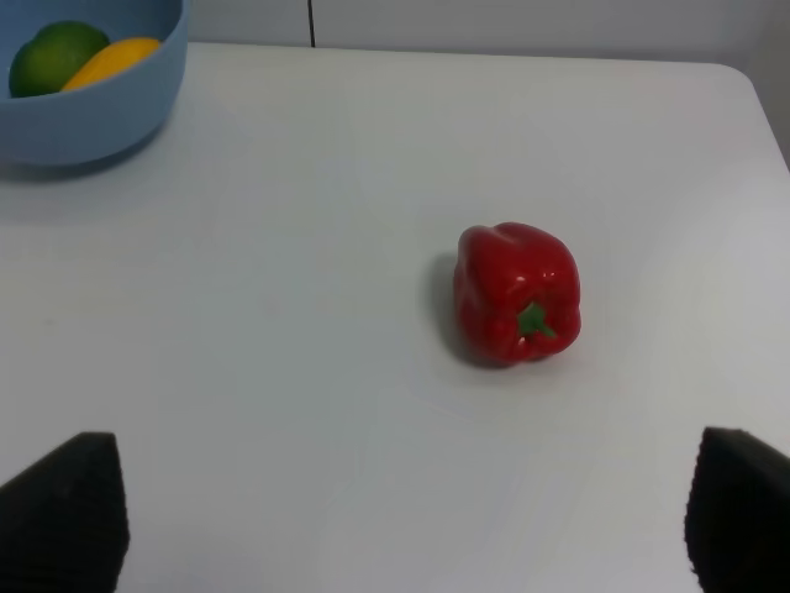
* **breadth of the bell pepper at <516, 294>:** 7.6 cm
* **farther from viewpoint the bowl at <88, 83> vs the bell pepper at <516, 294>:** the bowl
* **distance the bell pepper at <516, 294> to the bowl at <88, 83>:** 33.4 cm
